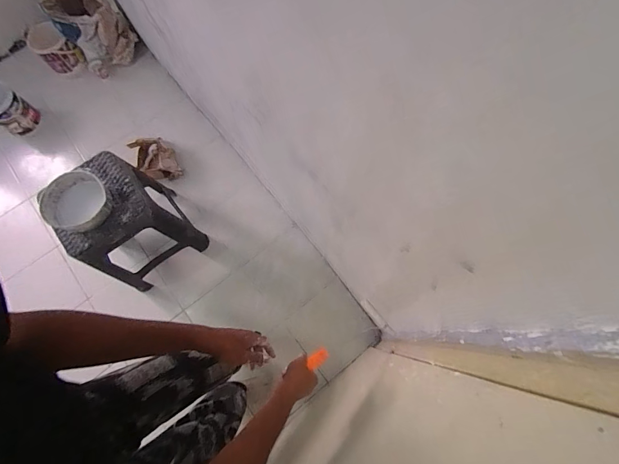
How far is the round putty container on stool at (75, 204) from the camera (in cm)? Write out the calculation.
Edge pixels: (37, 201), (111, 201)
Real size across the view: about 22.7 cm
Size in pixels = 111 - 37 = 74 px
Focal length: about 340 px
Depth = focal length * real size / size in pixels = 340 * 22.7 / 74 = 104.3 cm
